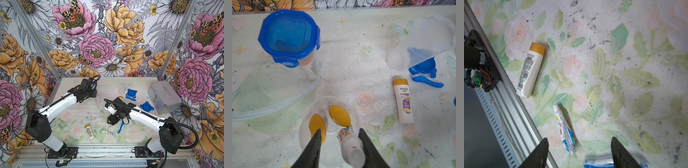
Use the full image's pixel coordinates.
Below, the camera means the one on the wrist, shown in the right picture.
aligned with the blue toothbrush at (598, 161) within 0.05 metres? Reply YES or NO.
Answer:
NO
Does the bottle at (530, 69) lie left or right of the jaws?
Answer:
left
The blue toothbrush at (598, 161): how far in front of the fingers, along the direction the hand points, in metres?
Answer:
0.04 metres
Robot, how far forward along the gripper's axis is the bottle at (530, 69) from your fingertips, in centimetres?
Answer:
14 centimetres
